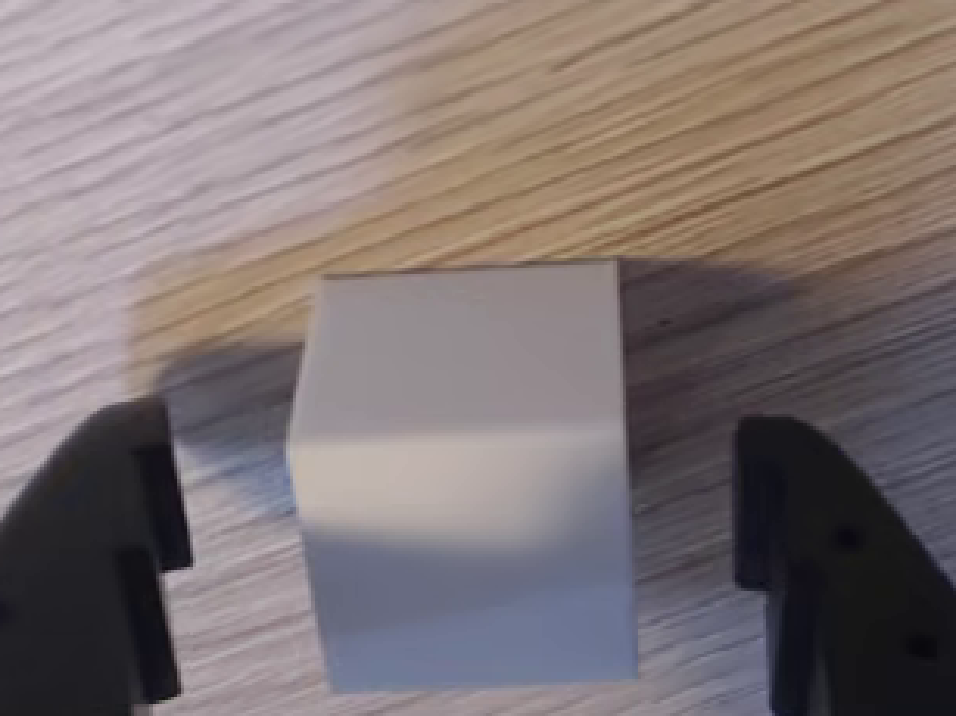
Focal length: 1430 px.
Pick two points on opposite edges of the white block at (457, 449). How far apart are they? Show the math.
Physical size ≈ 3.7 cm
Opposite edges: (448, 271), (470, 687)
Size in pixels = sqrt((470 - 448)^2 + (687 - 271)^2) = 417 px
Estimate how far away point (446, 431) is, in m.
0.11
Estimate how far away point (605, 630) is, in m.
0.11
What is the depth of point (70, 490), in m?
0.10
